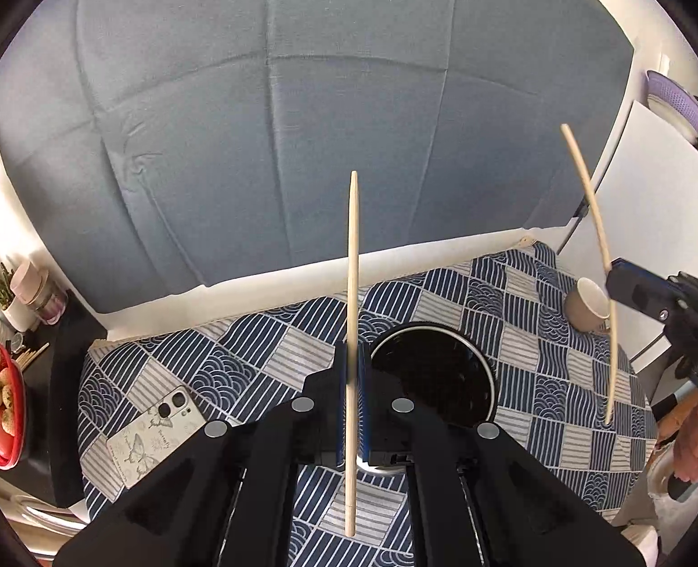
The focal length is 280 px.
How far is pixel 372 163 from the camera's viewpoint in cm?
32.7

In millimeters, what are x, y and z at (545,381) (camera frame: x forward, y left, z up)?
(337, -309, -155)

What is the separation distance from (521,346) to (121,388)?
605 millimetres

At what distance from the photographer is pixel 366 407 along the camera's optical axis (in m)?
0.080

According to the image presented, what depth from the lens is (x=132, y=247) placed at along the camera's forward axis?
0.292m

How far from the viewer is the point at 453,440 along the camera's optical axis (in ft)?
0.217

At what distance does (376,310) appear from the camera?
403 mm

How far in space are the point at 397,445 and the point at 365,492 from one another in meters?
0.258

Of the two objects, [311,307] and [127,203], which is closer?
[127,203]

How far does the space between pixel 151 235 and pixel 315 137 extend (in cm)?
24.3

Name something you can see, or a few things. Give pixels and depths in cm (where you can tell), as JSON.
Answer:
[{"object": "grey-blue sheet", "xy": [305, 123], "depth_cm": 26.1}, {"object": "wooden chopstick", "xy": [351, 304], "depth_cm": 13.1}, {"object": "butterfly case", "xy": [152, 434], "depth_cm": 24.1}, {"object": "dark round pot", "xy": [440, 372]}]

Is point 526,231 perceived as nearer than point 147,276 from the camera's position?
No

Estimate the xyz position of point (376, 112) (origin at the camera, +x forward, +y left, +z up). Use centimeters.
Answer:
(27.3, -3.1, 19.6)

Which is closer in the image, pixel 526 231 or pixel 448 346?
pixel 448 346

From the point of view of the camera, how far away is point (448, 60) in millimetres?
234

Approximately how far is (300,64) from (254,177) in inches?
5.49

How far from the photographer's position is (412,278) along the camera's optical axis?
0.452 metres

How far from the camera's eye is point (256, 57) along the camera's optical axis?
0.187 meters
